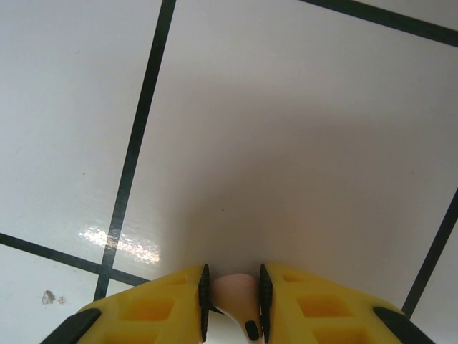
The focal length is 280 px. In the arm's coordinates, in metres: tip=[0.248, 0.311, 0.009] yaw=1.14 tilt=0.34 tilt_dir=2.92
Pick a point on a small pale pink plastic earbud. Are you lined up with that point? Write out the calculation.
Small pale pink plastic earbud: pixel (232, 292)
Going straight down, the gripper lands at: (235, 279)
Offset right in the image ≈ -0.001 m
Offset up in the image ≈ -0.003 m
Image right, in the arm's axes = (cos(yaw), sin(yaw)) = (cos(1.14), sin(1.14)) = (0.418, 0.909)
Image up, in the arm's axes = (-sin(yaw), cos(yaw)) = (-0.909, 0.418)
Move = offset right × image right + offset up × image up = -0.001 × (0.418, 0.909) + (-0.003) × (-0.909, 0.418) = (0.002, -0.002) m
Goal = tip + move = (0.248, 0.311) + (0.002, -0.002) = (0.250, 0.309) m
Length of the move = √(0.002² + (-0.002)²) = 0.003 m
Lined up (within 0.02 m)? 0.003 < 0.02, so yes
